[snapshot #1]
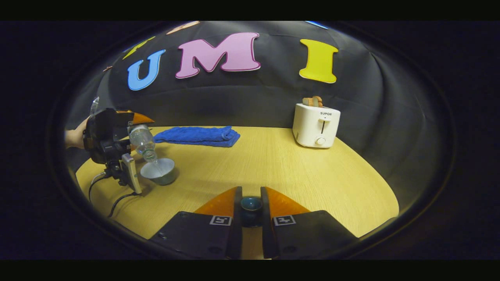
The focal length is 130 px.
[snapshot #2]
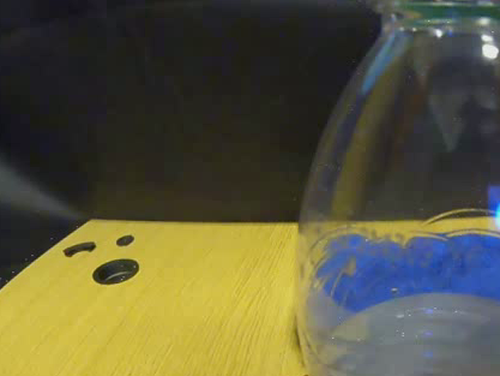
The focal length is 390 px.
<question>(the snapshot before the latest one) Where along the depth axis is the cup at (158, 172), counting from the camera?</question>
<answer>Its depth is about 21.4 centimetres.</answer>
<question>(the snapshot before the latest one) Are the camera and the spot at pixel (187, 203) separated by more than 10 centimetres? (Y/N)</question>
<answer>Y</answer>
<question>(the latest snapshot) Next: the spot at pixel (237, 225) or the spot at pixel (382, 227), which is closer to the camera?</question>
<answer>I'd say the spot at pixel (382, 227).</answer>
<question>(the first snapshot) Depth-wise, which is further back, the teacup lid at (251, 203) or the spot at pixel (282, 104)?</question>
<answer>The spot at pixel (282, 104) is further.</answer>
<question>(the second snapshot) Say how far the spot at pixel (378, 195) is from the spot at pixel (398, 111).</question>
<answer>It comes to 1.6 centimetres.</answer>
